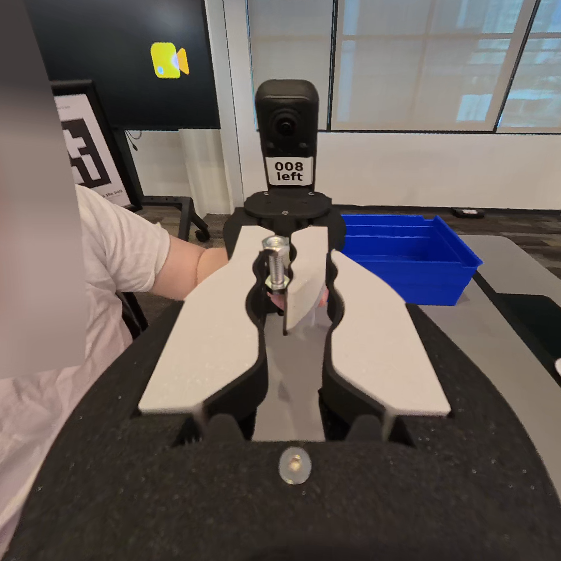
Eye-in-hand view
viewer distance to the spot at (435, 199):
277.0 cm.
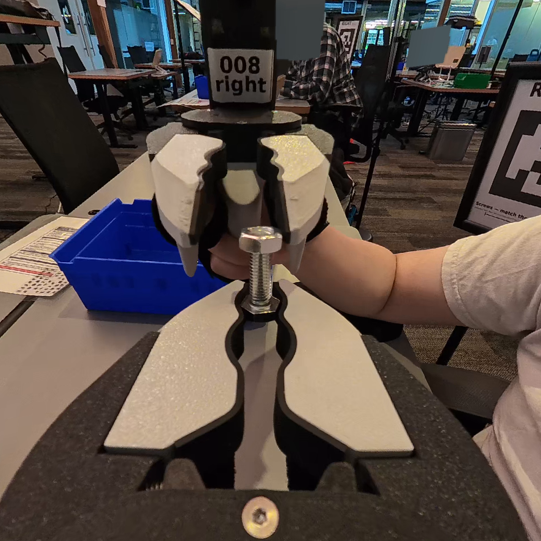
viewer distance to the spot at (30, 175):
316.4 cm.
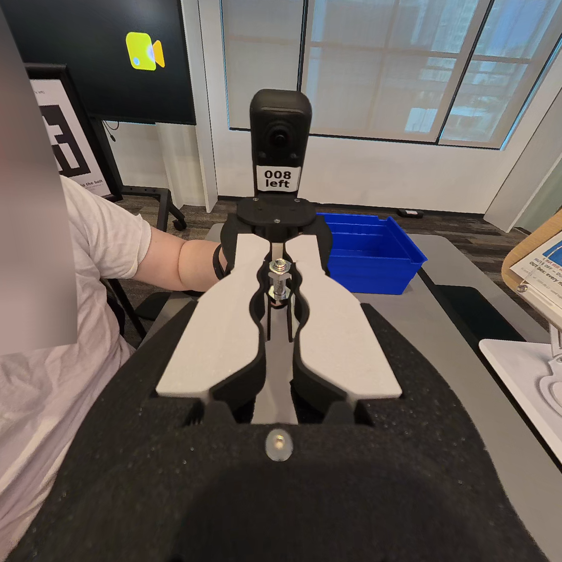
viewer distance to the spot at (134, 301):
149.5 cm.
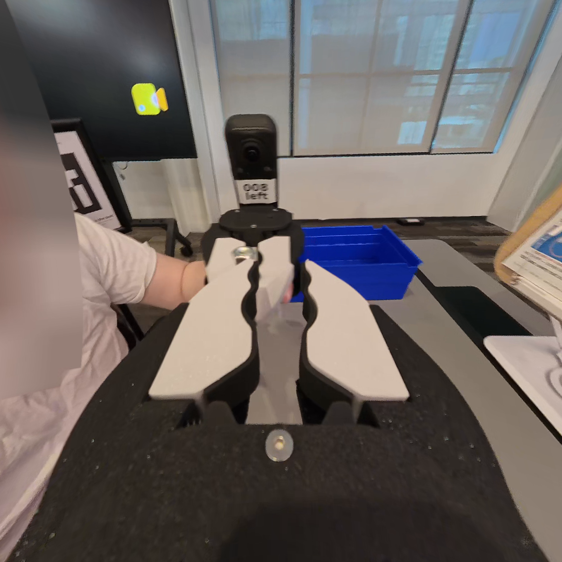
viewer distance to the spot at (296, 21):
212.8 cm.
